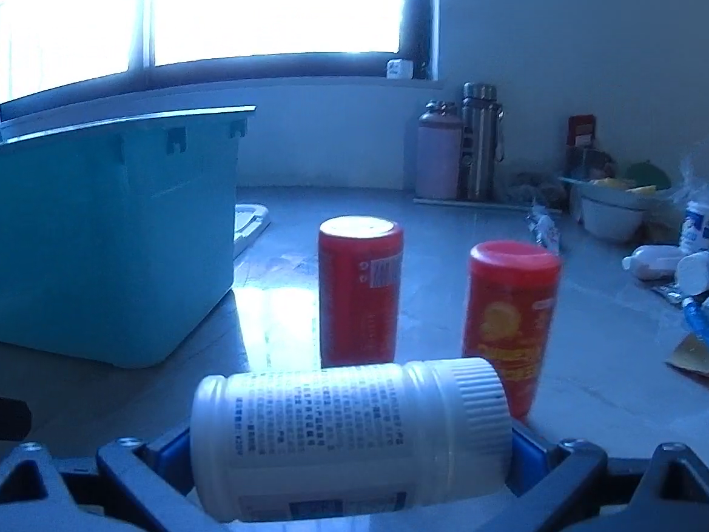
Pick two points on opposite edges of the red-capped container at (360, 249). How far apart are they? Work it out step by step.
Actual size ≈ 4.5 cm
Edges: (319, 291), (398, 291)
Size in the image = 398 - 319 = 79 px
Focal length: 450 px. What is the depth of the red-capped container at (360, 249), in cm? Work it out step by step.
Distance from the camera = focal length · actual size / size in the image = 450 · 4.5 / 79 = 25.6 cm
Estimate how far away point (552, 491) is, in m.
0.069
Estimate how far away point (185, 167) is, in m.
0.280
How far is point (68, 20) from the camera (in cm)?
91.4
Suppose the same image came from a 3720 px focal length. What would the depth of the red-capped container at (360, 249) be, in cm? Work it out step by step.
Distance from the camera = focal length · actual size / size in the image = 3720 · 4.5 / 79 = 211.9 cm
